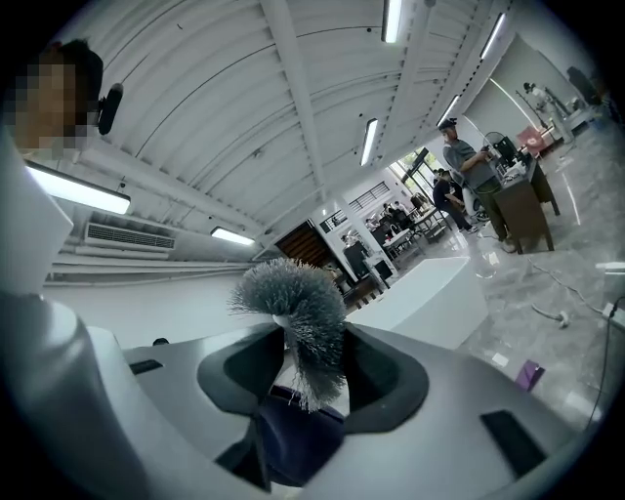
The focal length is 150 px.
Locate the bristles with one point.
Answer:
(296, 322)

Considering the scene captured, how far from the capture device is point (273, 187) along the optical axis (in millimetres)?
2509

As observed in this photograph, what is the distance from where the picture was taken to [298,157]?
218.9 cm

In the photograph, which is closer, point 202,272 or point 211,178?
point 211,178

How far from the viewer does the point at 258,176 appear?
2061mm

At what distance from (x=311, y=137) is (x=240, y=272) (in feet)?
12.094

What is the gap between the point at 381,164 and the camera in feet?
12.085

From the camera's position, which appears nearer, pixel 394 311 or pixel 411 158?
pixel 394 311

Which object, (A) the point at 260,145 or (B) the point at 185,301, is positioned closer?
(A) the point at 260,145

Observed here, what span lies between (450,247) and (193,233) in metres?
4.810

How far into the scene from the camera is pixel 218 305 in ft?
9.058

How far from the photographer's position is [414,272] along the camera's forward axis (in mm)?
1432

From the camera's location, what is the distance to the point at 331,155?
102.26 inches

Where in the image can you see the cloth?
(288,435)

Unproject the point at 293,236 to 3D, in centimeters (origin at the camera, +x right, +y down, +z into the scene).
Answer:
(-58.8, -40.6, 422.9)

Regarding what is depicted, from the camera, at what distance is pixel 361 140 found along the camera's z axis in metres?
2.588

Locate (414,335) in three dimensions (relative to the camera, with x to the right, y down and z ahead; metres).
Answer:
(0.671, 0.565, 0.793)

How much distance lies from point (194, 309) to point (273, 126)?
10.642ft

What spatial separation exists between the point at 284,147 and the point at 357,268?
10.420ft
